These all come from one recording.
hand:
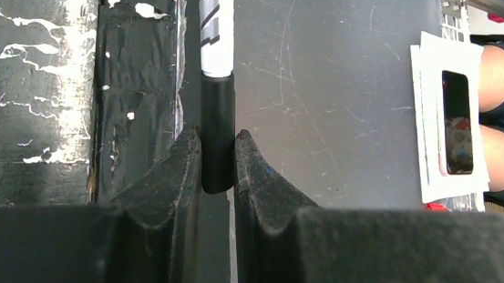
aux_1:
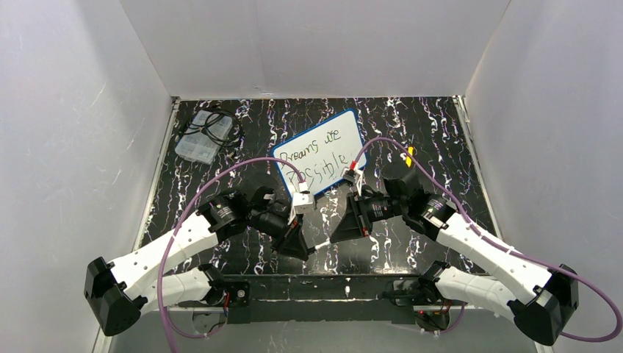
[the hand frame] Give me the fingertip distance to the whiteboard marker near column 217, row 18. 5.2 cm.
